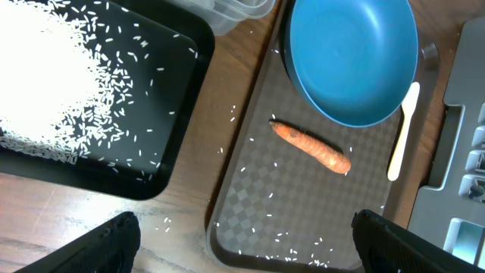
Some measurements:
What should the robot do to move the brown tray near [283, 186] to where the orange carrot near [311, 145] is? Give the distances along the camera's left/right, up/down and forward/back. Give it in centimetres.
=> 3.6 centimetres right, 5.6 centimetres up, 0.3 centimetres back
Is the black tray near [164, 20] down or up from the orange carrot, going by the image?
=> up
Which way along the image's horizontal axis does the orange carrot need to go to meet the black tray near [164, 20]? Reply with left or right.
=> left
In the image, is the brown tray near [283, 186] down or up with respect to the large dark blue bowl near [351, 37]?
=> down
